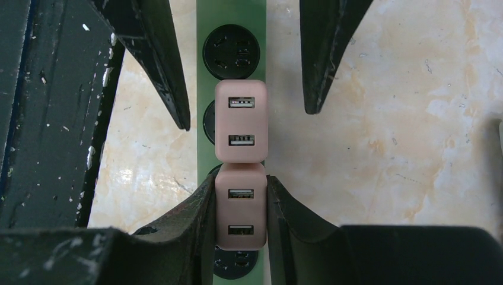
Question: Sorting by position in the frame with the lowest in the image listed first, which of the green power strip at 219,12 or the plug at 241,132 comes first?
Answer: the plug

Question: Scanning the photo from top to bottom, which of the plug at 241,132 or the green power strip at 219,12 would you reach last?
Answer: the plug

